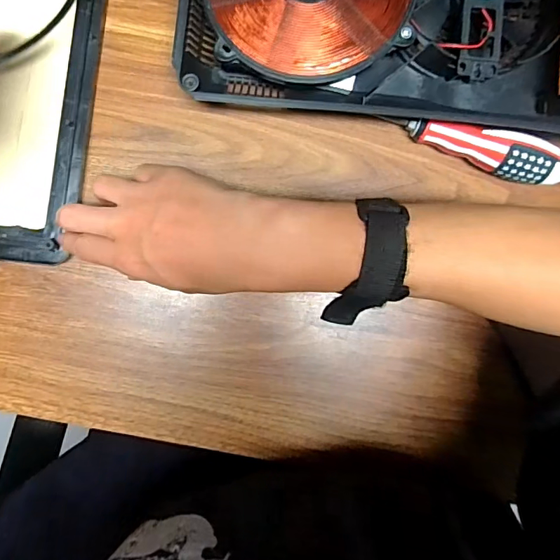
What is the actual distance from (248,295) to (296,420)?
0.107m

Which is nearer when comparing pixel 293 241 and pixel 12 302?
pixel 293 241

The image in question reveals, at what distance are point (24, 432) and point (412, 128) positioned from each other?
46.3cm

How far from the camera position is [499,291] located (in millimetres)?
265

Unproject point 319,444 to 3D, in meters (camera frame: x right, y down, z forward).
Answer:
(0.027, 0.129, 0.389)

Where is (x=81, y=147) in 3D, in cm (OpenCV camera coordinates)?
(-17.0, -11.2, 33.9)

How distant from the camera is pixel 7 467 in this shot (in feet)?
1.412

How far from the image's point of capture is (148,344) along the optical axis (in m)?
0.366

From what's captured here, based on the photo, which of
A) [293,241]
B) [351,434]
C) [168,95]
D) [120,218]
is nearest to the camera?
[293,241]

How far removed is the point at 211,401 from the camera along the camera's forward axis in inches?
14.79

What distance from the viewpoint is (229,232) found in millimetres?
246

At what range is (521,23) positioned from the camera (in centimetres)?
36.3

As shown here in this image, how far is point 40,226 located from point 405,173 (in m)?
0.311

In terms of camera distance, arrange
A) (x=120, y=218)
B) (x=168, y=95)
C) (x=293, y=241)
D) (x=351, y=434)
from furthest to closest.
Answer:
(x=351, y=434)
(x=168, y=95)
(x=120, y=218)
(x=293, y=241)

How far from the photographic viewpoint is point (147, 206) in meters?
0.269

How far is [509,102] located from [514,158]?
4.5 cm

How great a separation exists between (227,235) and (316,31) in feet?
0.593

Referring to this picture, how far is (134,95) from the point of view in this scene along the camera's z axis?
13.44 inches

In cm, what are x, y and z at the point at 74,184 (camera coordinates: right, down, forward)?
(-17.4, -7.9, 33.9)

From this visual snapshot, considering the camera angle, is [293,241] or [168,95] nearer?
[293,241]

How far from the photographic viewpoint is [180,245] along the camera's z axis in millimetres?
259

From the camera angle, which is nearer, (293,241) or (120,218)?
(293,241)

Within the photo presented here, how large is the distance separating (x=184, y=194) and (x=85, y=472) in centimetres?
23.7
